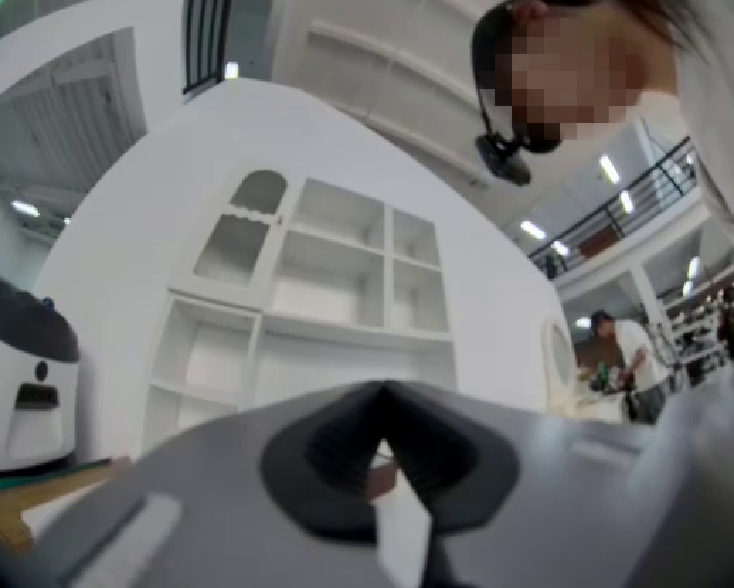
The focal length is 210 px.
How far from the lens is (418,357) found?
0.98 metres

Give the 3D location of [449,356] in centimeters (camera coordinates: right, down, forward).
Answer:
(32.4, 25.1, 79.6)

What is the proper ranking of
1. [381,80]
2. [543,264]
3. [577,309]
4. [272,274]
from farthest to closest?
[543,264] → [577,309] → [381,80] → [272,274]

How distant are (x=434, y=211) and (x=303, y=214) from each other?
0.99 m

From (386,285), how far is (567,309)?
5.58m

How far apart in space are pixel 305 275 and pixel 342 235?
1.033ft

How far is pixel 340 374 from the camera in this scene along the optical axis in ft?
2.75

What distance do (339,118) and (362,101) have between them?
337.7 centimetres

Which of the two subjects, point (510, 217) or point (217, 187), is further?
point (510, 217)

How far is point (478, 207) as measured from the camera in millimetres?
5934

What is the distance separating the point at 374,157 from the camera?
1522 millimetres

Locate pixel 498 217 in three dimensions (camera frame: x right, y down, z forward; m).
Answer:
(3.982, -2.289, 5.545)

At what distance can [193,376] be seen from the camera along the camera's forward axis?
0.63 meters

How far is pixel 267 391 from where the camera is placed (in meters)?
0.72

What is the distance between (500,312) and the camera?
1.35 metres

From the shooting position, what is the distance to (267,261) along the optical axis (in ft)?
2.08

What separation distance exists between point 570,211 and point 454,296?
7365 mm

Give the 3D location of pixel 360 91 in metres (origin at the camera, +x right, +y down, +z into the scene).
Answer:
(-0.207, -4.429, 3.511)

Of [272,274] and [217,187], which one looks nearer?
[272,274]

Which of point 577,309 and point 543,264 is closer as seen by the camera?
point 577,309

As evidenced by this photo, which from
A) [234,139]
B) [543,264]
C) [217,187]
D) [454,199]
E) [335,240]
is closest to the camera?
[335,240]

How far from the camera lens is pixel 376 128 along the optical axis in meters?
4.18

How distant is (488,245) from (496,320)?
0.72 meters
